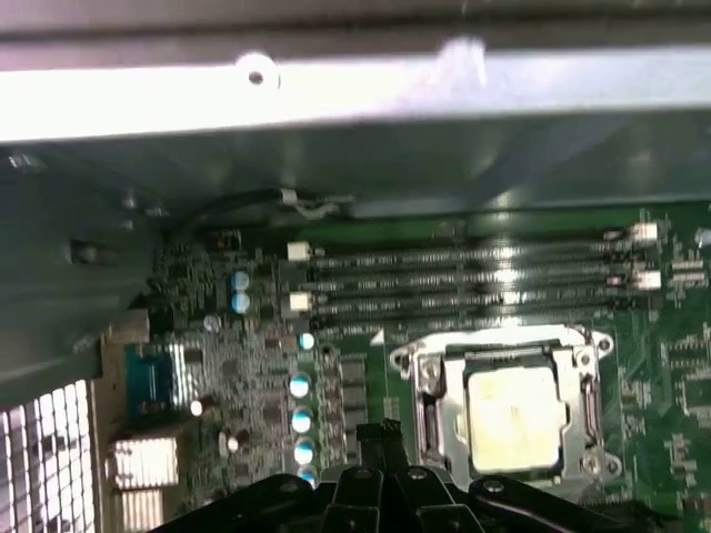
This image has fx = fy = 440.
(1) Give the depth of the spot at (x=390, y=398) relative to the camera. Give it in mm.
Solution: about 196mm
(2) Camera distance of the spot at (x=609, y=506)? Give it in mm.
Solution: about 197mm
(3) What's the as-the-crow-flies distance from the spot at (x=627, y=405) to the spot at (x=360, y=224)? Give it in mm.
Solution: about 148mm
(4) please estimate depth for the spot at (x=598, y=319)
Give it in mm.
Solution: about 201mm
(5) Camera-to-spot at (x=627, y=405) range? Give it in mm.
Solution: about 200mm
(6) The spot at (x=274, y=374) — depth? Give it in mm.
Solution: about 194mm
